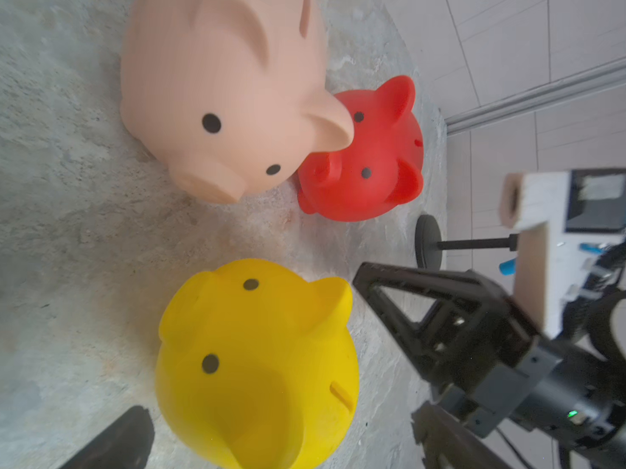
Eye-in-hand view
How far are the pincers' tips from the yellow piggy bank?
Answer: 1.6 cm
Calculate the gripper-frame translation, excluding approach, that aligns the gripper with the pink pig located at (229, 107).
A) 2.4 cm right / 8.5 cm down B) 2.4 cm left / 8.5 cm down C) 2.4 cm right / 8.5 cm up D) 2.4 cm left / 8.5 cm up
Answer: D)
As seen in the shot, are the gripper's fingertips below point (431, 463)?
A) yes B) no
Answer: B)
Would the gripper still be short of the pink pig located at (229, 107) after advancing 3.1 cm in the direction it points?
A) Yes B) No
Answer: A)
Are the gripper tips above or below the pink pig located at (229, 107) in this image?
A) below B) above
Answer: A)
